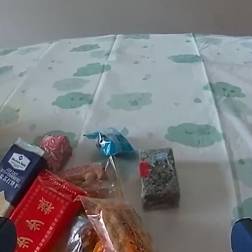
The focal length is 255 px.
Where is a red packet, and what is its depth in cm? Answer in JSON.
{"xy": [39, 225], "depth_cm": 21.5}
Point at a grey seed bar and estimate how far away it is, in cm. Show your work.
Location: (159, 179)
Edge pixels: (140, 180), (178, 177)
Size in the image = √((178 − 140)² + (180 − 177)²) = 38 px
Physical size ≈ 3.6 cm
Depth = focal length × physical size ÷ size in the image = 255 × 3.6 ÷ 38 = 24.2 cm
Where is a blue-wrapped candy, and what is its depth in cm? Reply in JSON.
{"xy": [112, 144], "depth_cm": 27.6}
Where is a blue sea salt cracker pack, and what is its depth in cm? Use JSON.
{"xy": [10, 185], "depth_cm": 24.5}
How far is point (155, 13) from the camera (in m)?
1.10
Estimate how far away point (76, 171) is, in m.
0.26
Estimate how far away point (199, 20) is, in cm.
108.3
